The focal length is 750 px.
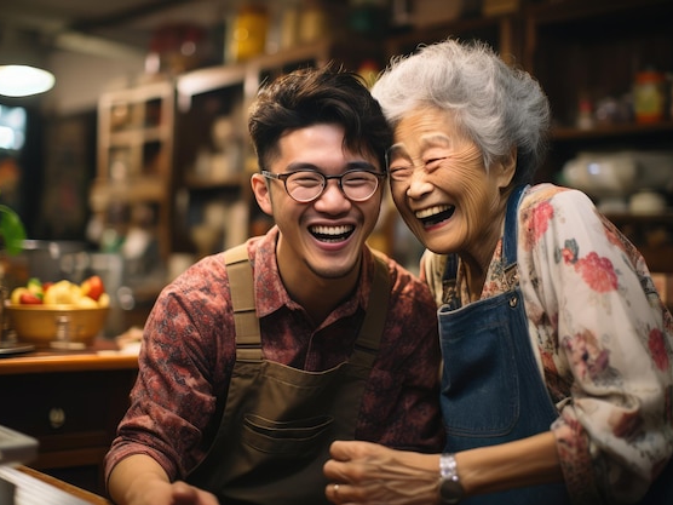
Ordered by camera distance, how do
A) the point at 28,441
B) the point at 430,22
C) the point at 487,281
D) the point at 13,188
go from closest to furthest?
1. the point at 28,441
2. the point at 487,281
3. the point at 430,22
4. the point at 13,188

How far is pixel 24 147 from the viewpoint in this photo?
22.5ft

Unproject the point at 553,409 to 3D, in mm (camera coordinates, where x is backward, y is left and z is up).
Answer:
(-1422, -412, -298)

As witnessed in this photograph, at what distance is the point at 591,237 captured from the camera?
1342 mm

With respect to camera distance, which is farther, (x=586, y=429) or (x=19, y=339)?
(x=19, y=339)

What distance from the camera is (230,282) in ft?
5.72

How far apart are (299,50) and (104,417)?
291cm

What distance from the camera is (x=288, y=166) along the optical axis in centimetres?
169

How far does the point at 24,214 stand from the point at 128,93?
1.66 m

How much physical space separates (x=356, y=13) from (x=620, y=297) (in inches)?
133

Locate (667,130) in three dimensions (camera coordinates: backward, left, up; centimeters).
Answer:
(-320, -142, 52)

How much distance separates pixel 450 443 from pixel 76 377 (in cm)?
107

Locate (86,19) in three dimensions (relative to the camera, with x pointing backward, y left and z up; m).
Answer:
(-6.19, 2.05, 1.90)

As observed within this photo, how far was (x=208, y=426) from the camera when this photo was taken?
1.75 metres

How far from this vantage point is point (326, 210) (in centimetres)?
165

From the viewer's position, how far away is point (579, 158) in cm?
332

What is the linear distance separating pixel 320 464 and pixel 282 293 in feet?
1.30

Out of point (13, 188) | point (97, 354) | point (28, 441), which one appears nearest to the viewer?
point (28, 441)

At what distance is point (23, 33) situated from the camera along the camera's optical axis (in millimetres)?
6386

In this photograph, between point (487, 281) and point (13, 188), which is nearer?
point (487, 281)

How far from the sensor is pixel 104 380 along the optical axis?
213cm

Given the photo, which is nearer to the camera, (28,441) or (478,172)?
(28,441)

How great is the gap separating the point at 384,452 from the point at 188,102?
4.71 m
